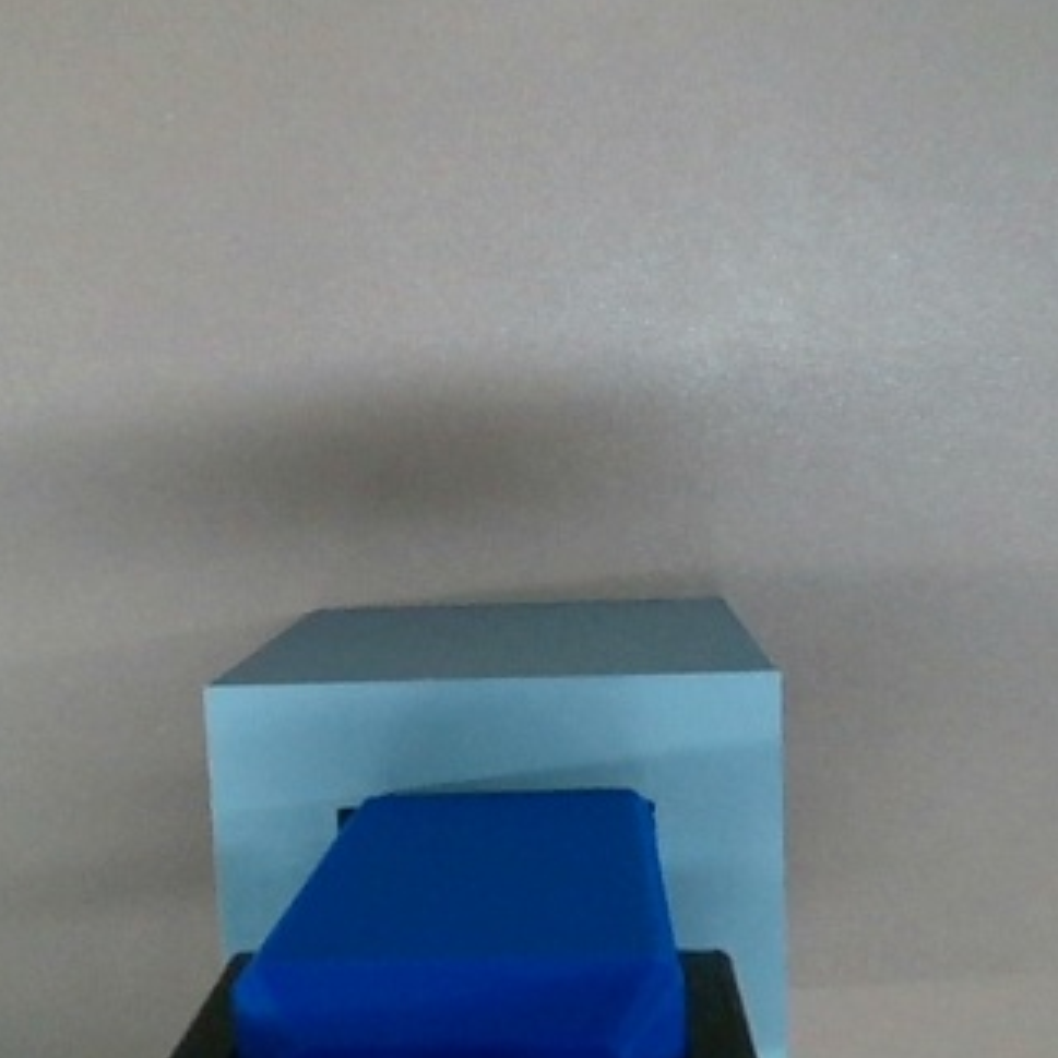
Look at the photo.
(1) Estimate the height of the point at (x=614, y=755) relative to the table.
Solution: About 7.9 cm
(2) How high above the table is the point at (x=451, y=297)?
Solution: About 0.0 cm
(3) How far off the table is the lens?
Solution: About 27.7 cm
